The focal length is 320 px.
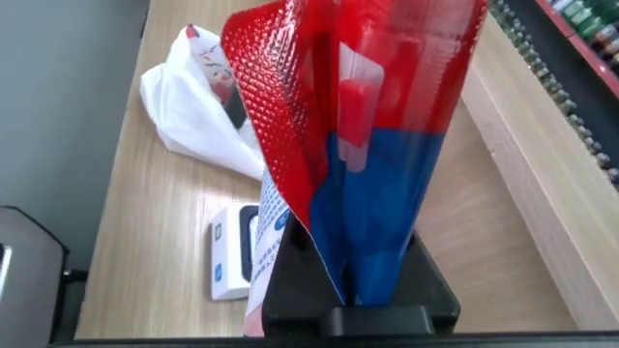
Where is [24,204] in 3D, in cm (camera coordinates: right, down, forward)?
(-80.2, 9.3, 87.8)

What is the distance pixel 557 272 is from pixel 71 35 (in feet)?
5.30

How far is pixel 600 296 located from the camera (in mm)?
218

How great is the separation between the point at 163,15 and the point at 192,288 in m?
0.43

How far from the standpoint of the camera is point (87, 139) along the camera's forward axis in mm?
1055

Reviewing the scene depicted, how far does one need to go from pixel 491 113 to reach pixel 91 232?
3.454ft

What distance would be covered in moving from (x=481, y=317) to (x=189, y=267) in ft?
1.30

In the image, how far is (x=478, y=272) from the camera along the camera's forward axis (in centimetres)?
45.7

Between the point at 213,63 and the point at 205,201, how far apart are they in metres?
0.20

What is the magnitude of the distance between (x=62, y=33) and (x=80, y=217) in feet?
2.56

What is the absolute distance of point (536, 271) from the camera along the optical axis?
39.1cm

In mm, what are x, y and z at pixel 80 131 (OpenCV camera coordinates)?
(-774, -134, 1058)

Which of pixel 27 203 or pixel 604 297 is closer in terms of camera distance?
pixel 604 297

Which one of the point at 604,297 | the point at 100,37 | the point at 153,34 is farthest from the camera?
the point at 100,37

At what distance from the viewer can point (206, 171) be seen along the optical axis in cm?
41.1

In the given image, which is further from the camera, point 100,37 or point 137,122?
point 100,37

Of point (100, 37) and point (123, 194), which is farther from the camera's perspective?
point (100, 37)

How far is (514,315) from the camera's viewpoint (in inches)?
16.03

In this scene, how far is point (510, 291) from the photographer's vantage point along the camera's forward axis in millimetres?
415

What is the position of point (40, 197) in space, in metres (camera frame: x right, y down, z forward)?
(-0.780, 0.076, 0.903)

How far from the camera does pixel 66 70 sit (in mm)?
1146

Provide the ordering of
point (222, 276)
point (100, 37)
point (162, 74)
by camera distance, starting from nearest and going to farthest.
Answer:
point (222, 276) < point (162, 74) < point (100, 37)

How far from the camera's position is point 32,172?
0.93 metres
